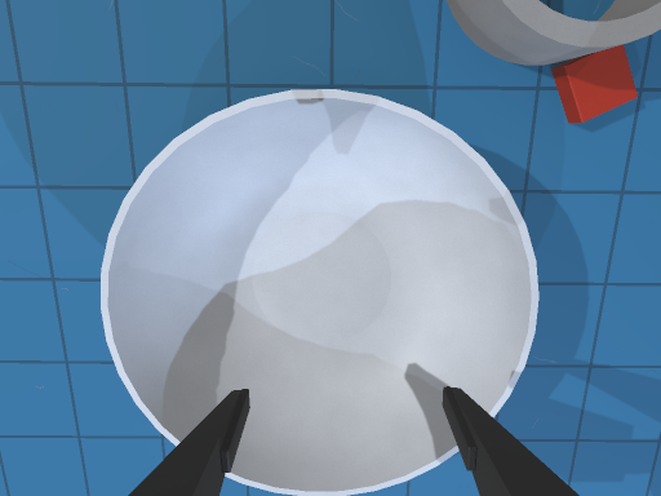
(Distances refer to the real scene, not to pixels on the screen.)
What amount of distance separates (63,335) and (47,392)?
3.8 cm

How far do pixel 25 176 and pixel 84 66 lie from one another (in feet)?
0.20

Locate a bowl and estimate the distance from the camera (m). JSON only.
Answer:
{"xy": [319, 287], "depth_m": 0.228}

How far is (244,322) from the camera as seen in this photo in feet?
0.76

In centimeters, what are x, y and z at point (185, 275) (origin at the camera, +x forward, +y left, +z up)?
(21.3, 7.0, -1.3)

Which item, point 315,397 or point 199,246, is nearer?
point 199,246

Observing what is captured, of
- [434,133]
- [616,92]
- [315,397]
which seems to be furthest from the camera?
[315,397]

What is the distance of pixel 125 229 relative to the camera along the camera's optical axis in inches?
6.89

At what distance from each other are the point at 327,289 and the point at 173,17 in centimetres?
14.5

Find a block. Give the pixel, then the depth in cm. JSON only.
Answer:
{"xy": [594, 83], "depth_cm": 19.3}

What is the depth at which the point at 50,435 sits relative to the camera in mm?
256

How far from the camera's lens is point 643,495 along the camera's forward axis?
0.27 meters

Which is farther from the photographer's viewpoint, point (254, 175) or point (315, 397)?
point (315, 397)

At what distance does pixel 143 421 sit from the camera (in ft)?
0.83

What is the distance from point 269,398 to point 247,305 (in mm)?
49

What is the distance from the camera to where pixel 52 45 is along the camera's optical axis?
20.1cm

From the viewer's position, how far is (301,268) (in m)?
0.23

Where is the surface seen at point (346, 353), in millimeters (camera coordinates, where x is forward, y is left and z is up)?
(237, -9, -56)

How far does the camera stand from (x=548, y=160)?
215mm
